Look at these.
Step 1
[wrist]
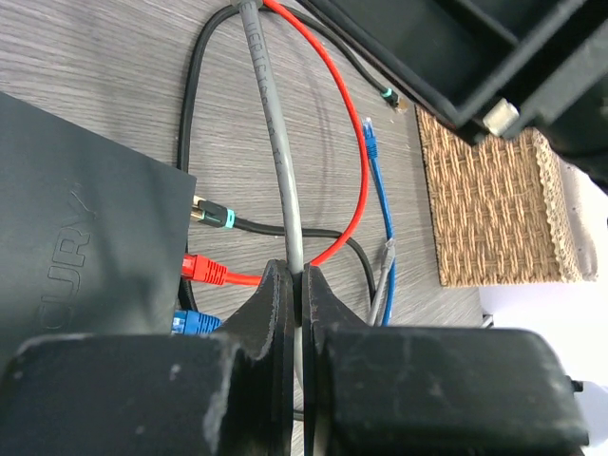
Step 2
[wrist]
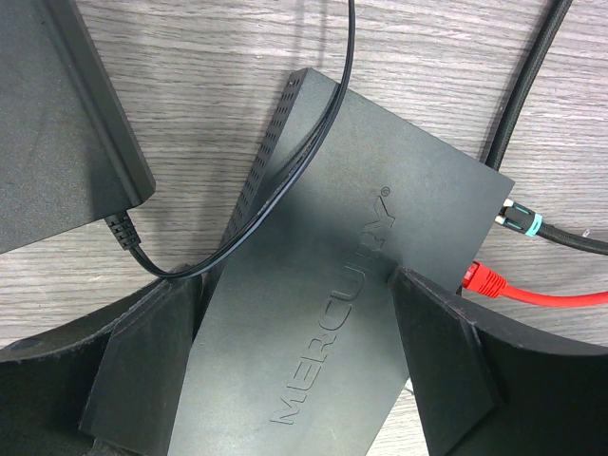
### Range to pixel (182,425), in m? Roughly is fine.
0.15

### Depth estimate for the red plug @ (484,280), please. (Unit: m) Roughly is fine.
0.17

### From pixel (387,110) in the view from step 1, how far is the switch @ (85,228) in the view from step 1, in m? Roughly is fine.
0.38

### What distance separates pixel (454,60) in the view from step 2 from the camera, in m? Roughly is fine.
0.16

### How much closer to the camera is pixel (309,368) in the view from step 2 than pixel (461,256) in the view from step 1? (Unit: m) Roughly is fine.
0.35

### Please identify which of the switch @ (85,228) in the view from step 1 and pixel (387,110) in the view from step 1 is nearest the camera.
switch @ (85,228) in the view from step 1

